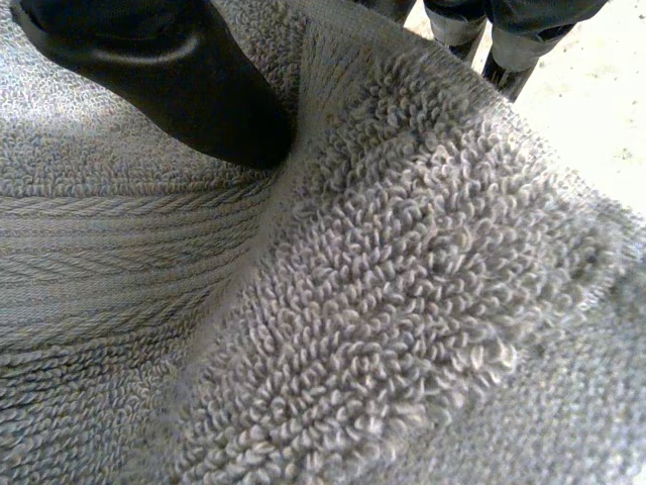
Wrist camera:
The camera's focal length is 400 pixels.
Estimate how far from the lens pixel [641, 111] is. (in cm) Roughly 45.2 cm.
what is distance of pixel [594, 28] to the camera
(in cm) 46.7 cm from the camera.
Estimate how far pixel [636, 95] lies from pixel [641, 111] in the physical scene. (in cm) About 2.0 cm apart.
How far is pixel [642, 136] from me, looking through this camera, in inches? Roughly 17.9 in.
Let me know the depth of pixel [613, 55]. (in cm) About 46.0 cm from the camera.
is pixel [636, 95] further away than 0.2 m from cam yes
